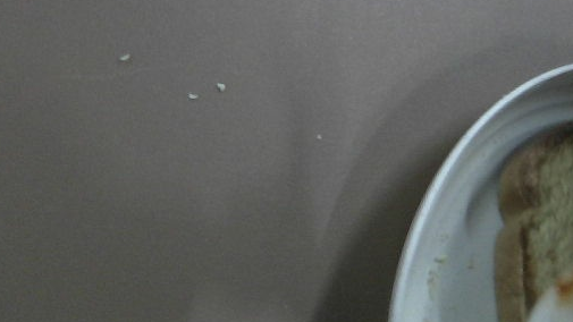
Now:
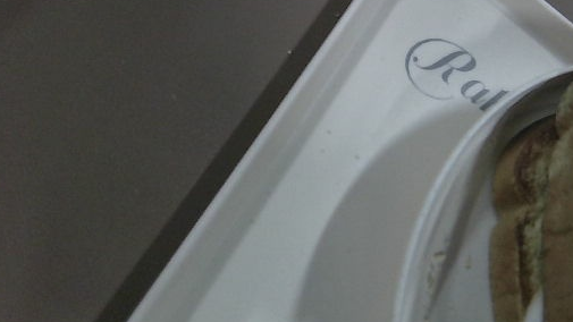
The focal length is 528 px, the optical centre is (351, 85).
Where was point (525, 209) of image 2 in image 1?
moved
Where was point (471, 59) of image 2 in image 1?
out of view
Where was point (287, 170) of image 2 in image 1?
out of view
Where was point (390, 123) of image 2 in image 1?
out of view
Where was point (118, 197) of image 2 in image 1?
out of view
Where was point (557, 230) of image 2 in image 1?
moved
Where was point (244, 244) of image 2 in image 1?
out of view
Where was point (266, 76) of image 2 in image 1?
out of view
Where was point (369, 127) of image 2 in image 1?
out of view
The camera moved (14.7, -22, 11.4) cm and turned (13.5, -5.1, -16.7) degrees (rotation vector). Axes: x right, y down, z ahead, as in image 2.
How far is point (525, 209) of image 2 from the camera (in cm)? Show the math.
Same point in image 1: it moved, so can't triangulate
Depth: about 17.8 cm
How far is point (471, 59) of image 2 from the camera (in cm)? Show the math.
Same point in image 1: out of view, so can't triangulate
Depth: about 21.4 cm
